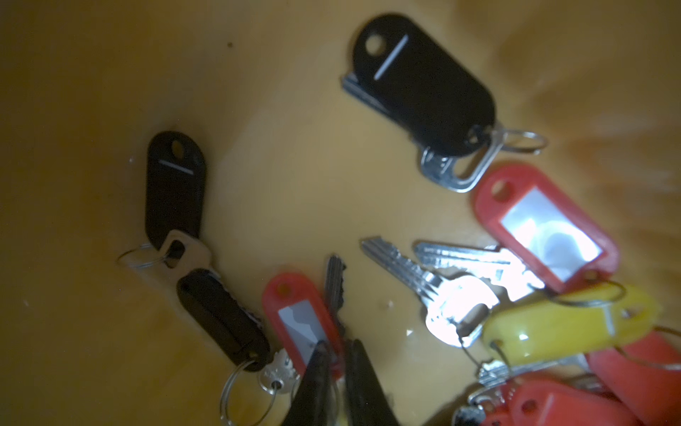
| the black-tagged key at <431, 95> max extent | 5.1 cm |
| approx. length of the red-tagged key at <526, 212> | 4.3 cm |
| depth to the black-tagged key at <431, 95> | 7.3 cm |
